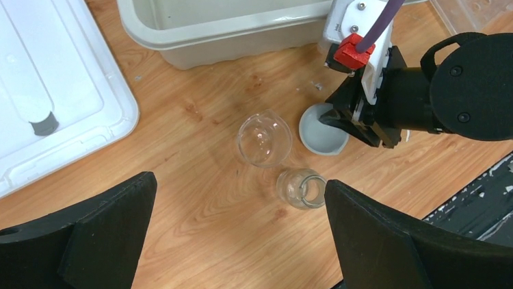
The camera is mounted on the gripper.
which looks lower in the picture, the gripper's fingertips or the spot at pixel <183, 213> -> The spot at pixel <183, 213>
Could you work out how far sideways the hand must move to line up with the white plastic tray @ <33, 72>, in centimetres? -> Left 25.4 cm
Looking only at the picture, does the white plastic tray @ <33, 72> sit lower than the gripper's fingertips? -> No
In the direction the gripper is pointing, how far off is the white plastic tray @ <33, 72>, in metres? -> Approx. 0.207 m
